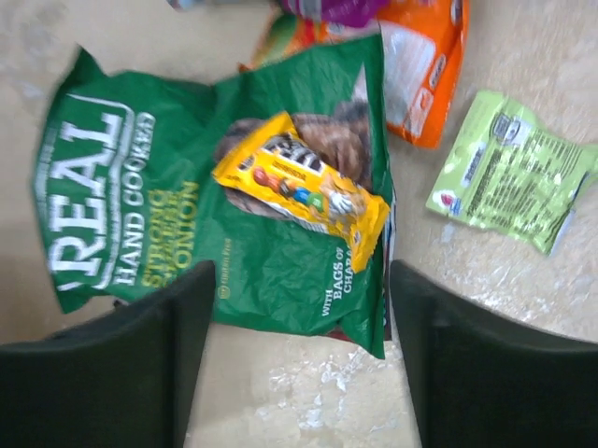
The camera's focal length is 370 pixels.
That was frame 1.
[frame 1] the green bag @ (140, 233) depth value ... 248 mm
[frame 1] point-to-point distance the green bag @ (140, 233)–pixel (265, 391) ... 174 mm
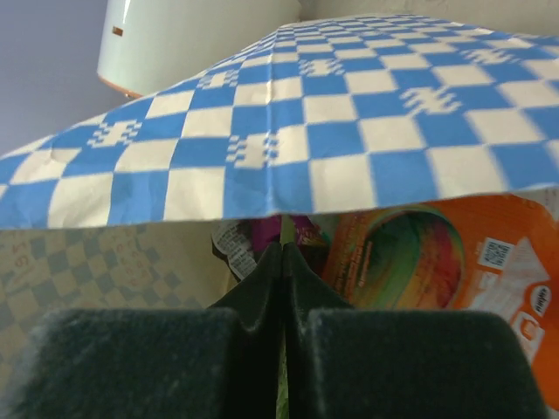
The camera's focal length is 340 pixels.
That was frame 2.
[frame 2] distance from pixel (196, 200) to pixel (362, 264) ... 115 mm
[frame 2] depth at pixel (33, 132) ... 514 mm
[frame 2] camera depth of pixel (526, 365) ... 31 mm
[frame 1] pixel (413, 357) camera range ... 118 mm
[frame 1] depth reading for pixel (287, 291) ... 224 mm
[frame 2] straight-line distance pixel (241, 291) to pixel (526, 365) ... 70 mm
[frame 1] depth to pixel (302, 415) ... 313 mm
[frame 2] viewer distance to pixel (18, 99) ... 505 mm
